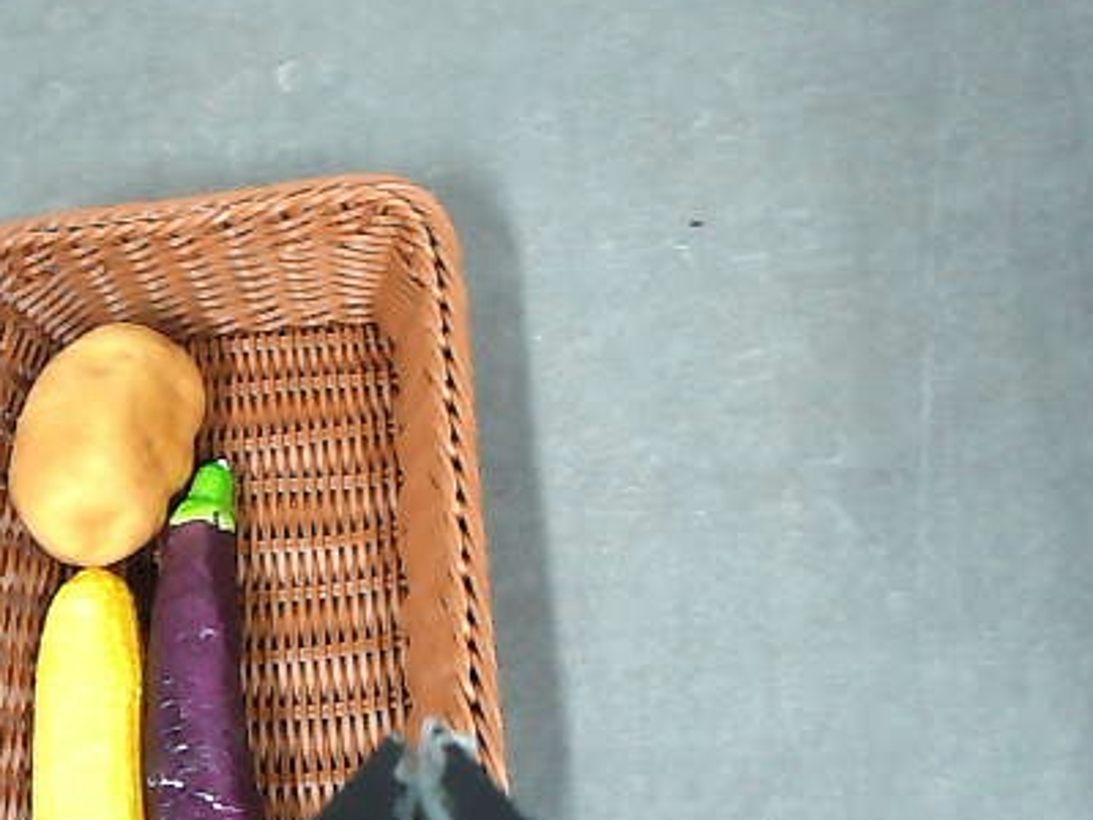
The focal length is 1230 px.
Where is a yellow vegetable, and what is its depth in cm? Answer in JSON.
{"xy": [88, 758], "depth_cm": 41.9}
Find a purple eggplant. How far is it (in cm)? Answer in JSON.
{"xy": [198, 712], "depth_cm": 42.1}
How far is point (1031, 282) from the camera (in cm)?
48.8
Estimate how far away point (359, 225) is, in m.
0.458
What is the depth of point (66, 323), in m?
0.487
